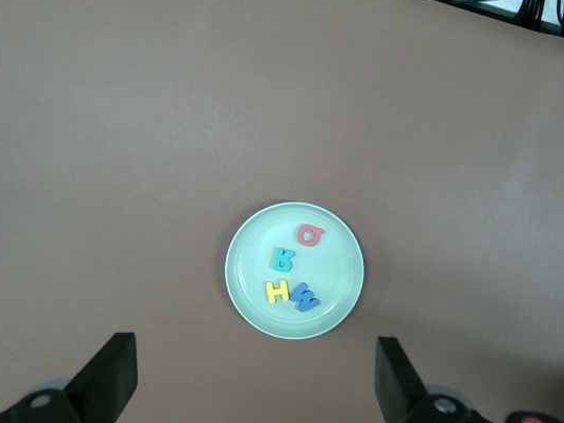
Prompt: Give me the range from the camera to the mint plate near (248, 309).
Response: Roughly 60 cm from the viewpoint.

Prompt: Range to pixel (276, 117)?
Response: Looks like 60 cm.

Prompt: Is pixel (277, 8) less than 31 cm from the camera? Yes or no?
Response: no

